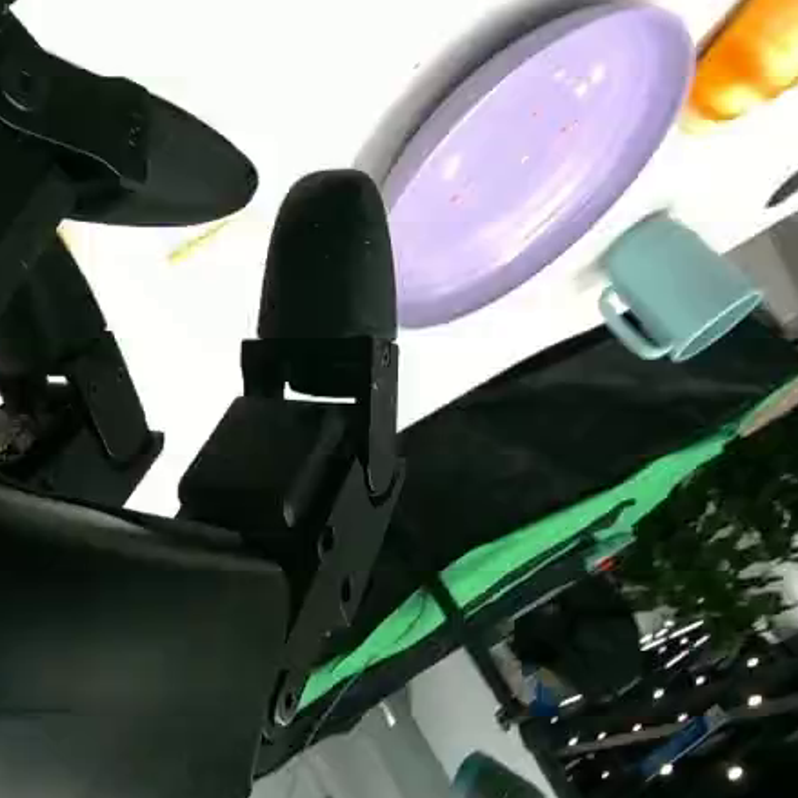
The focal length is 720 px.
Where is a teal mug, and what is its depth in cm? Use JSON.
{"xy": [668, 288], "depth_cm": 52.8}
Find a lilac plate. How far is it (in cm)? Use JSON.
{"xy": [540, 142], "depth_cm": 37.0}
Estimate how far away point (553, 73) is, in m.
0.323
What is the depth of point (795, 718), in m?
4.653
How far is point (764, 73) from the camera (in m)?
0.371
